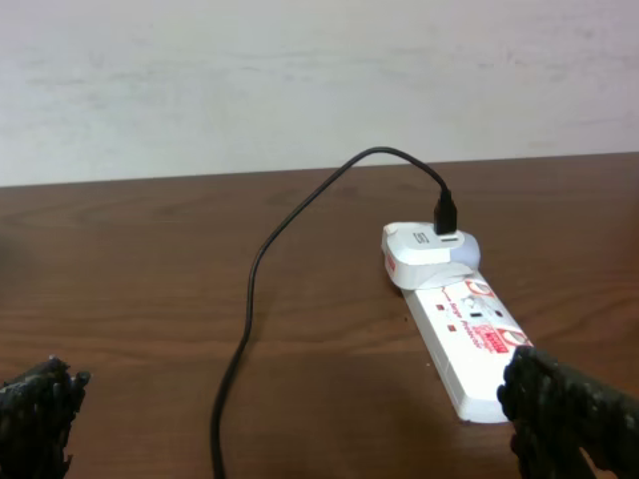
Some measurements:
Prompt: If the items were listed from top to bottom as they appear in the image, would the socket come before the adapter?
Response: no

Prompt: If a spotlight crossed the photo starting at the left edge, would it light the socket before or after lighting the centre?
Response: after

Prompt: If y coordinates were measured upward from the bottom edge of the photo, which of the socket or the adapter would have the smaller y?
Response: the socket

